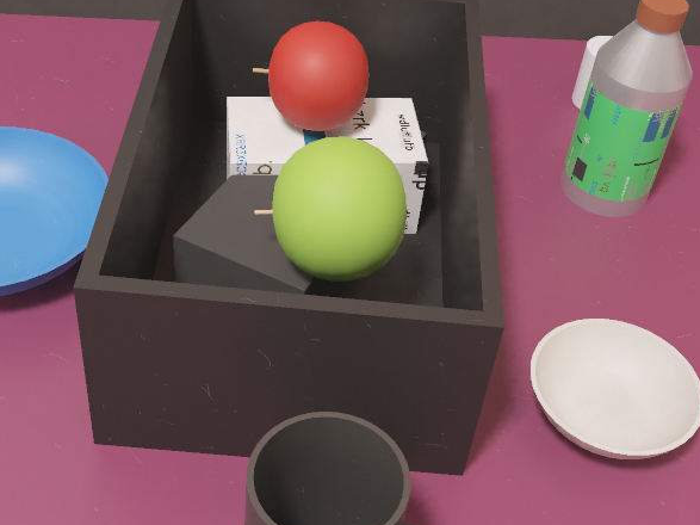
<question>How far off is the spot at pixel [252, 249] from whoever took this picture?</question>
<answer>0.614 m.</answer>
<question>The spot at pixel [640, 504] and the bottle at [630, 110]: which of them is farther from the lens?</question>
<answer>The bottle at [630, 110].</answer>
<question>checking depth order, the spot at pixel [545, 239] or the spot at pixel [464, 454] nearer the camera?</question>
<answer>The spot at pixel [464, 454].</answer>
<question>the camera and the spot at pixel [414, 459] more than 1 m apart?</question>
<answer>No.</answer>
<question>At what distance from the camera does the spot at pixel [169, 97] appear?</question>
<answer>0.663 m.</answer>
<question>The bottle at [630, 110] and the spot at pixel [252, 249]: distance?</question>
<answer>0.265 m.</answer>
